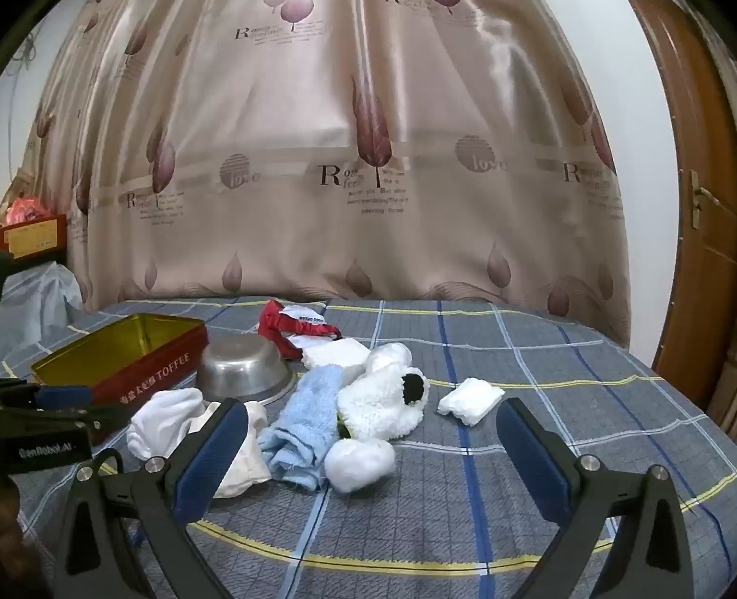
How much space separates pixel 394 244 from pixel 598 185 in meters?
0.41

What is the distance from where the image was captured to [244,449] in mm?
160

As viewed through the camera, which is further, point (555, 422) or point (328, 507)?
point (555, 422)

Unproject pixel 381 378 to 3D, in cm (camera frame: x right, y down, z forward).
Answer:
(1.0, 6.0, 21.7)

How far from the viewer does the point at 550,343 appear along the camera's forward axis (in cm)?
39.3

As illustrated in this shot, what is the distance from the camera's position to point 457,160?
0.49m

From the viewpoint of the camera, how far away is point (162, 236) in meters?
0.59

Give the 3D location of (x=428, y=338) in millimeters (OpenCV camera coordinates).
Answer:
(91, 58, 437)

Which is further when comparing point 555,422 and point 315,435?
point 555,422

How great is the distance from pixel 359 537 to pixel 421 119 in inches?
23.18

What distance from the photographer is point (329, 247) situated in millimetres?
561

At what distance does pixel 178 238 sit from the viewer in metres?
0.59

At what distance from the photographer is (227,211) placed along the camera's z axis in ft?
1.85

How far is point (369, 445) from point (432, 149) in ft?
1.65

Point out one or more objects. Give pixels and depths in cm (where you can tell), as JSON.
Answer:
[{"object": "steel bowl", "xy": [244, 370], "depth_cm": 27.4}, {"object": "white plush dog", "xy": [384, 401], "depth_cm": 20.9}, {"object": "small white folded cloth", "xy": [470, 400], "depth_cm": 25.3}, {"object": "red scrunchie", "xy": [288, 327], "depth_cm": 36.3}, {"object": "open gold tin", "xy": [115, 358]}, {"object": "beige curtain", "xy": [374, 180], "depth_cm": 46.0}]

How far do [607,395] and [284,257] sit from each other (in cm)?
58.8

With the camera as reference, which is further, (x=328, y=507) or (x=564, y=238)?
(x=564, y=238)

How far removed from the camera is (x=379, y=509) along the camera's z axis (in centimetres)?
15.1
